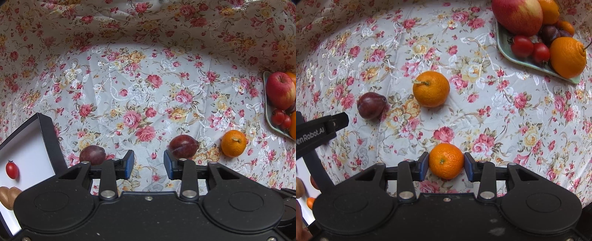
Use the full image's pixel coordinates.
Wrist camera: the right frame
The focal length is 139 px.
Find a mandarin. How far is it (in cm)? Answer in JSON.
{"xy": [446, 160], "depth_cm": 12.0}
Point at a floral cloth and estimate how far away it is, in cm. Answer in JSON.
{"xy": [499, 115], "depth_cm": 17.2}
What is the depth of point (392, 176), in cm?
8.5
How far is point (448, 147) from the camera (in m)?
0.129
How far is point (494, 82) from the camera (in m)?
0.173
